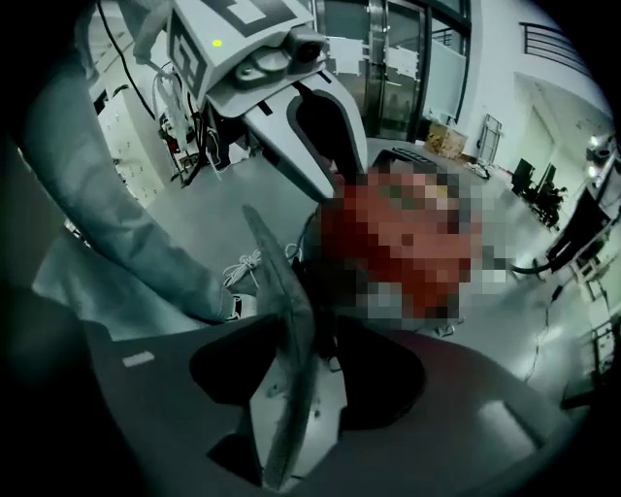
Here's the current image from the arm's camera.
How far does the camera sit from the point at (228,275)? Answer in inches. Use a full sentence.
From the viewpoint of this photo, the point at (228,275) is 23.0in away.

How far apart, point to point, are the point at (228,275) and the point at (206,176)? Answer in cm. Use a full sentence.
A straight line from the point at (228,275) to the point at (206,176) would be 152.3cm long.

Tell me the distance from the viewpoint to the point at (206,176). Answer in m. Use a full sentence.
The distance between the lens and the point at (206,176) is 1.433m.

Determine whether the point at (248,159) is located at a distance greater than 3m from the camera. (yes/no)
No.

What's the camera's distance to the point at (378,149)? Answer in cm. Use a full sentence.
The point at (378,149) appears at a camera distance of 166.0cm.

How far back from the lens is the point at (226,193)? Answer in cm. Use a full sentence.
In camera coordinates, the point at (226,193) has a depth of 108.5cm.

